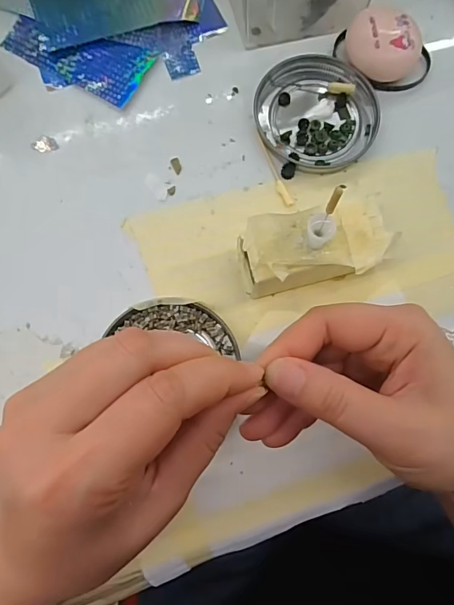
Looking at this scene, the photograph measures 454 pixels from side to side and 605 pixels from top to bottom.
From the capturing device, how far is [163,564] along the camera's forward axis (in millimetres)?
220

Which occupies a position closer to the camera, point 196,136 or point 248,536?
point 248,536

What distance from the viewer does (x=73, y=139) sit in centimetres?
28.8

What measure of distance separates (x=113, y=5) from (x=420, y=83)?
21.0 cm

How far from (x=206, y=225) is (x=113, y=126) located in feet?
0.292

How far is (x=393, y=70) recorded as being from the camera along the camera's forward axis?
27.9 cm

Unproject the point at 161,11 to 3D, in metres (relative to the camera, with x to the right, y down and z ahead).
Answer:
(-0.041, -0.192, 0.307)

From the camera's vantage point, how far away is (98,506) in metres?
0.125

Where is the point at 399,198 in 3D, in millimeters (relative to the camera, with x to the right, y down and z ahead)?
(112, -66, 270)

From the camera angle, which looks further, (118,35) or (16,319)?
(118,35)

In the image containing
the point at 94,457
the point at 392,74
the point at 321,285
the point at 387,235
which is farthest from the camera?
the point at 392,74

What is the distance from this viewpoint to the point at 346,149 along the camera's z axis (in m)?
0.278

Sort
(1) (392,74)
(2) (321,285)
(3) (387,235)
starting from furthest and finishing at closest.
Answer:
1. (1) (392,74)
2. (2) (321,285)
3. (3) (387,235)

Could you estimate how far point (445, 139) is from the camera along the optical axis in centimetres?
27.9

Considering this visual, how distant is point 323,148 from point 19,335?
0.718 feet

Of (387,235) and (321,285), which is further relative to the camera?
(321,285)

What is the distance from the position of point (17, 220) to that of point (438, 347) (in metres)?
0.249

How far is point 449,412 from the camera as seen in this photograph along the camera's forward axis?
0.494 feet

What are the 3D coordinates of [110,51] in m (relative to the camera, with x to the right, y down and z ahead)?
(-0.073, -0.160, 0.299)

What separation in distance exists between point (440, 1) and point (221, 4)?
0.508 feet

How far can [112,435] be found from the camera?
12.8 cm

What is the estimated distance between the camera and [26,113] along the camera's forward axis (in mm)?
294

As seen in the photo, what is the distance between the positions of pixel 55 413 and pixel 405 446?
12.4 cm
